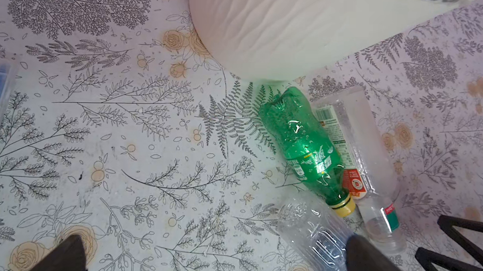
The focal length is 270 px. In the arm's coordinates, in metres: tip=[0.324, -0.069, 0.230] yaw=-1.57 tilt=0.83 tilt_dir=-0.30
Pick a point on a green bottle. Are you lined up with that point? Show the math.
Green bottle: pixel (312, 157)
Spot straight below the gripper: (152, 211)
Gap right in the image ~ 0.175 m
Gap up in the image ~ 0.054 m
Image right, in the arm's axes = (cos(yaw), sin(yaw)) = (cos(-1.57), sin(-1.57)) = (0.001, -1.000)
Image up, in the arm's axes = (-sin(yaw), cos(yaw)) = (1.000, 0.001)
Move = gap right * image right + gap up * image up = 0.175 * (0.001, -1.000) + 0.054 * (1.000, 0.001) = (0.054, -0.175) m
Target = tip + move = (0.324, -0.069) + (0.054, -0.175) = (0.378, -0.244) m
Distance to move = sqrt(0.054**2 + (-0.175)**2) = 0.183 m
Lined up (within 0.02 m)? 0.183 >= 0.02, so no
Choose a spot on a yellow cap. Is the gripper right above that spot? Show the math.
Yellow cap: pixel (344, 208)
Spot straight below the gripper: (152, 211)
Gap right in the image ~ 0.230 m
Gap up in the image ~ -0.001 m
Image right, in the arm's axes = (cos(yaw), sin(yaw)) = (cos(-1.57), sin(-1.57)) = (0.001, -1.000)
Image up, in the arm's axes = (-sin(yaw), cos(yaw)) = (1.000, 0.001)
Move = gap right * image right + gap up * image up = 0.230 * (0.001, -1.000) + (-0.001) * (1.000, 0.001) = (-0.001, -0.230) m
Target = tip + move = (0.324, -0.069) + (-0.001, -0.230) = (0.323, -0.299) m
Distance to move = sqrt((-0.001)**2 + (-0.230)**2) = 0.230 m
Lined up (within 0.02 m)? 0.230 >= 0.02, so no
